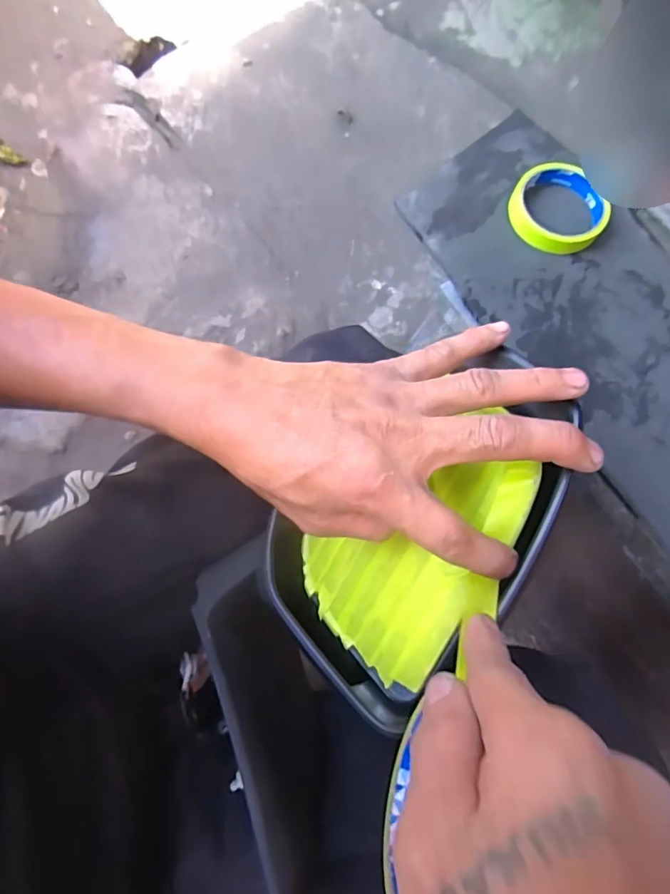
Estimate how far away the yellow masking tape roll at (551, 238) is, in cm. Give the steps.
Edge pixels: (506, 208), (612, 208)
True span ≈ 9.8 cm
Span in pixels = 612 - 506 = 106 px
Focal length ≈ 500 px
Depth = focal length · true span / span in pixels = 500 · 9.8 / 106 = 46.2 cm
